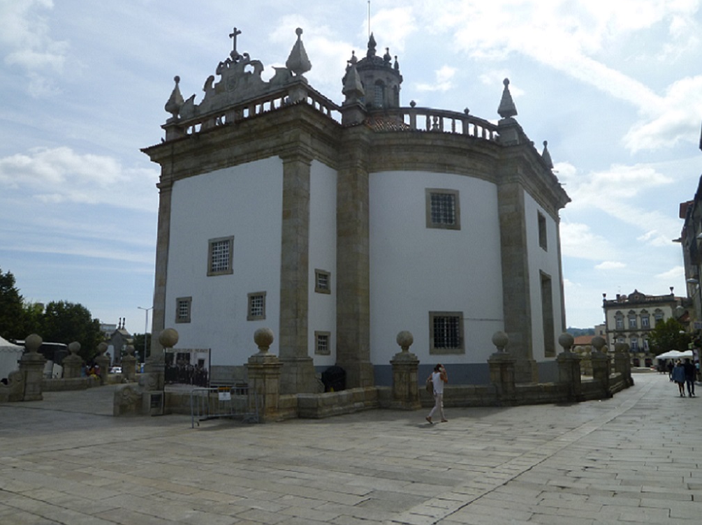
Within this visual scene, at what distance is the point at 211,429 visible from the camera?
12613 mm

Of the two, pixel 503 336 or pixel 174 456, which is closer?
pixel 174 456

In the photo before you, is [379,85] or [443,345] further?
[379,85]

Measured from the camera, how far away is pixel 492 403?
57.1 ft

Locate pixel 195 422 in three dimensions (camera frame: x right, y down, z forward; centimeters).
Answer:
(-393, 405, 1371)

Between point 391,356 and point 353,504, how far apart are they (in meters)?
13.9

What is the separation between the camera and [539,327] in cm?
2375

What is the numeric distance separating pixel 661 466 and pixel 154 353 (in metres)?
17.7

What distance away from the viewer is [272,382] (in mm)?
13965

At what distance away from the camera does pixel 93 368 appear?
31729 mm

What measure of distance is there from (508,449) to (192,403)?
7.50m

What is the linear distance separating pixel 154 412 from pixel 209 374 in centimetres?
230

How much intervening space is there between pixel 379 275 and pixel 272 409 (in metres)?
8.13

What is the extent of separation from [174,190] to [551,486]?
64.1 ft

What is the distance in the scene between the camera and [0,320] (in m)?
47.0

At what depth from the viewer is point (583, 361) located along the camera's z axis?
3530 cm

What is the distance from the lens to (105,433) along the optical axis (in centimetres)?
1182

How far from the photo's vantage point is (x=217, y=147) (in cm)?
2138

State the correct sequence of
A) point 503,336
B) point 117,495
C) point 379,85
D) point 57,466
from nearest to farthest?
point 117,495 < point 57,466 < point 503,336 < point 379,85

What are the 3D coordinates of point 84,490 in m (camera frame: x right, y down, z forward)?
(-3.39, 2.90, 6.90)

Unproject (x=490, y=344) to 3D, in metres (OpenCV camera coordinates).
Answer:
(5.41, 3.17, 21.00)

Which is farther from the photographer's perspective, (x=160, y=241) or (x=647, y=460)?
(x=160, y=241)

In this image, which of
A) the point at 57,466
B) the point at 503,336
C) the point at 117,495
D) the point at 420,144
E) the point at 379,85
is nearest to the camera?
the point at 117,495
